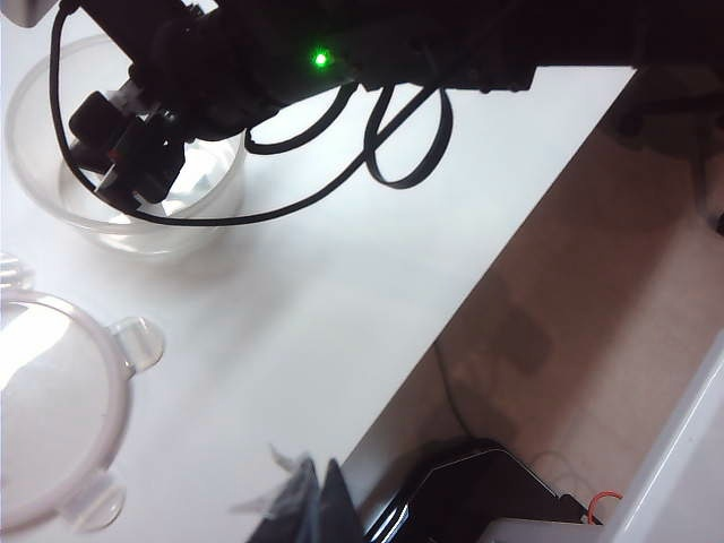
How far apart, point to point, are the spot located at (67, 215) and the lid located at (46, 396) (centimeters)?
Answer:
Around 12.4 centimetres.
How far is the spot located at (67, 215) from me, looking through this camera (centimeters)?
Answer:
Around 35.3 centimetres.
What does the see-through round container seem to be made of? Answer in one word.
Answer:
Plastic
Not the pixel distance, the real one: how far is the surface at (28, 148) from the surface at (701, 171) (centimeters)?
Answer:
Around 165.4 centimetres.
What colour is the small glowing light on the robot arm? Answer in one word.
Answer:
Green
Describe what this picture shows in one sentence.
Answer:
A black robot arm with a loose cable reaches into a clear round container on a white table, with a round lid with tabs lying nearby.
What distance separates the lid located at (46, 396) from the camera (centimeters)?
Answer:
Around 35.0 centimetres.
